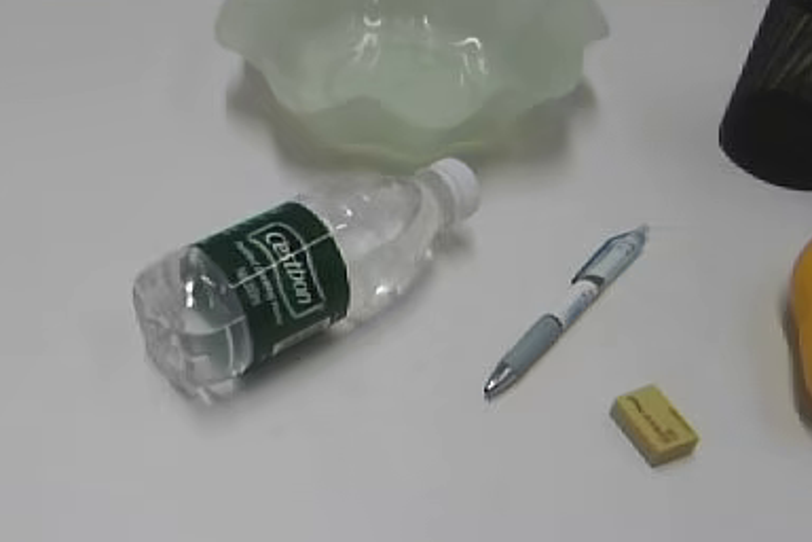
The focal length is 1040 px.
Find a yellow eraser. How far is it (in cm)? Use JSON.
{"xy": [643, 413], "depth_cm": 44.4}
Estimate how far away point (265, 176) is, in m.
0.56
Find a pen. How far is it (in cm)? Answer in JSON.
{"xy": [620, 248], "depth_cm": 51.8}
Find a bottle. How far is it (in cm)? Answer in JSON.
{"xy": [320, 263], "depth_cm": 44.1}
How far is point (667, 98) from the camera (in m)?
0.62
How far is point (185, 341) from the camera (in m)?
0.42
